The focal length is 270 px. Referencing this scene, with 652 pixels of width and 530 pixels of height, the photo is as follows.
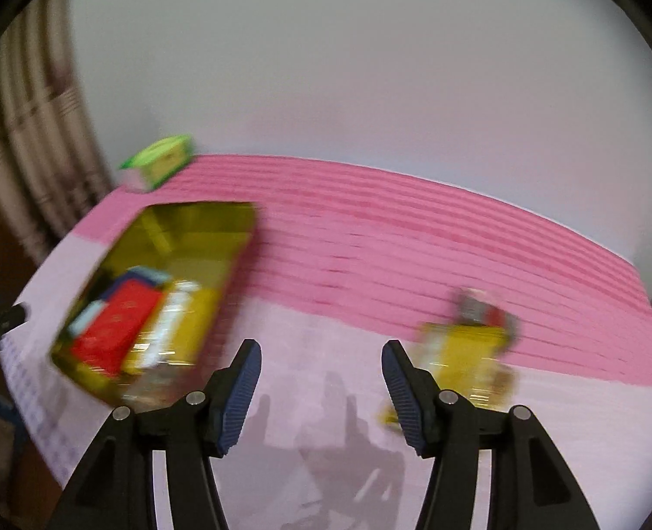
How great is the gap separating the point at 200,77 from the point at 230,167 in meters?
0.206

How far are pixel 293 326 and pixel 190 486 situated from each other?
0.620ft

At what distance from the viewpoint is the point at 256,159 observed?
46.2 cm

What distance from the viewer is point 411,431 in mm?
69

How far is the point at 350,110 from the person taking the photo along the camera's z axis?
0.369 meters

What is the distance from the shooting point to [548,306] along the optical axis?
0.752 feet

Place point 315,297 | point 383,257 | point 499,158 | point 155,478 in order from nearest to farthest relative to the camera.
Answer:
point 155,478 → point 315,297 → point 383,257 → point 499,158

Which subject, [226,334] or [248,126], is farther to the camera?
[248,126]

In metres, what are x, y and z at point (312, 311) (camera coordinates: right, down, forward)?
(-0.012, 0.042, 0.237)

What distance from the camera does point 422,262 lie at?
0.904 feet

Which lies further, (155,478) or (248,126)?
(248,126)

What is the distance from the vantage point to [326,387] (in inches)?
7.44

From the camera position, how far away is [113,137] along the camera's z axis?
54.8 cm

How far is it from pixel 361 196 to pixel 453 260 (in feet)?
0.507

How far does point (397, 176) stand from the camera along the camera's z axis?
1.320 feet

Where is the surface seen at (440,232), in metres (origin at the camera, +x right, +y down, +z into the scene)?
(0.143, -0.042, 0.312)

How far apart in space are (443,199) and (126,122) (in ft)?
2.565

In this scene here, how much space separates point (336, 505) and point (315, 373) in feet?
0.349

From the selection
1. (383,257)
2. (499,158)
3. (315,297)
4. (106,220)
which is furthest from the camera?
(106,220)

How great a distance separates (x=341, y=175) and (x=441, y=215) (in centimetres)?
16.6

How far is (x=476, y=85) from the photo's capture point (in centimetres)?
27.1

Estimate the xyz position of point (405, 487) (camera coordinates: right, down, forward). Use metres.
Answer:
(0.057, 0.153, 0.132)

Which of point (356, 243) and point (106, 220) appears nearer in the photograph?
point (356, 243)
